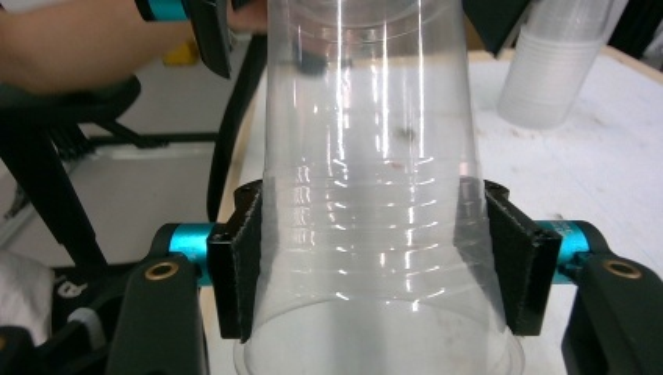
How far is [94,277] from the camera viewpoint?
40.2 centimetres

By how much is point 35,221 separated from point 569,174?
63.14 inches

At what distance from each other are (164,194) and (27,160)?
95.0 cm

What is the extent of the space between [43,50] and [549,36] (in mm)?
463

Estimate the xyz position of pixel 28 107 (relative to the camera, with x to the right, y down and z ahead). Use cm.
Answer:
(-31.6, -8.4, 35.3)

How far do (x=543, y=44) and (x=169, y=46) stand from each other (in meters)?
0.348

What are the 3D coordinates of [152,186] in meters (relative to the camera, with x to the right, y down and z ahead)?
(-0.725, -0.002, 1.374)

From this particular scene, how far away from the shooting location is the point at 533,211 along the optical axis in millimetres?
270

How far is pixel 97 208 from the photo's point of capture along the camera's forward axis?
128.8cm

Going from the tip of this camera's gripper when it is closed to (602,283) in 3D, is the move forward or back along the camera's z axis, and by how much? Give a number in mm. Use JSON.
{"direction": "back", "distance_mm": 53}

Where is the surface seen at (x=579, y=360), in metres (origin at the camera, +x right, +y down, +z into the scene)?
(0.047, 0.033, 0.064)

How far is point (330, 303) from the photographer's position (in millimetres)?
90

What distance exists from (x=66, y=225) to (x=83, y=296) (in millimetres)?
186

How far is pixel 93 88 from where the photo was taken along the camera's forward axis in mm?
363

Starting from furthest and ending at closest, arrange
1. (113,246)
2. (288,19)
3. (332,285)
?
(113,246) > (288,19) > (332,285)

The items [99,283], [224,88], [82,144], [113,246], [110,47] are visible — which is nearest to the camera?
[110,47]

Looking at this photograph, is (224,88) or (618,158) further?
(224,88)

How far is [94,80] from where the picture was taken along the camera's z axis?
0.345 meters

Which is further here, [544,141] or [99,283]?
[99,283]

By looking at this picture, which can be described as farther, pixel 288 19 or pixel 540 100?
pixel 540 100

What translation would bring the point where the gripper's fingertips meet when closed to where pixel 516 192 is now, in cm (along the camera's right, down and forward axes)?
(14.8, -0.2, 17.4)

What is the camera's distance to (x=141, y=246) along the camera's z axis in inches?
44.92

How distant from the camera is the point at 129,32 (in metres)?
0.303

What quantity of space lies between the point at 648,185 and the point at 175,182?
1429 mm

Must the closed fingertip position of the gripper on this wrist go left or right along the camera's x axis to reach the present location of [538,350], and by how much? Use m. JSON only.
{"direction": "right", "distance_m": 0.109}

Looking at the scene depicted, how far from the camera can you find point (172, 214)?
1.246 meters

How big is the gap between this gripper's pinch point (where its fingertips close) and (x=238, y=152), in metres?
0.264
